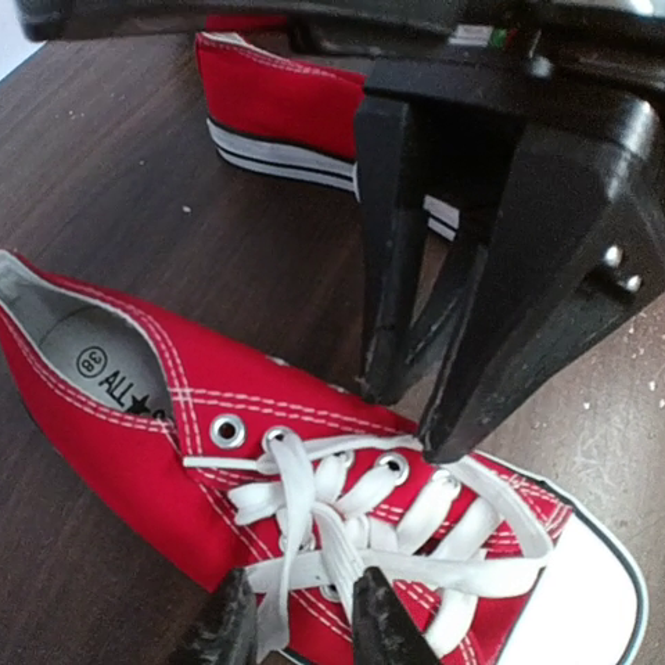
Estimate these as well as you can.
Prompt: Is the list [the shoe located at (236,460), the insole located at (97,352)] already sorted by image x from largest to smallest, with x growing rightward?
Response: yes

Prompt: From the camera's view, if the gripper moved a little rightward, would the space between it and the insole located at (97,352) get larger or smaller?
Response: larger

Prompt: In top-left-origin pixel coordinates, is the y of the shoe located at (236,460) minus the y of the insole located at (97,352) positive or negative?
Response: positive

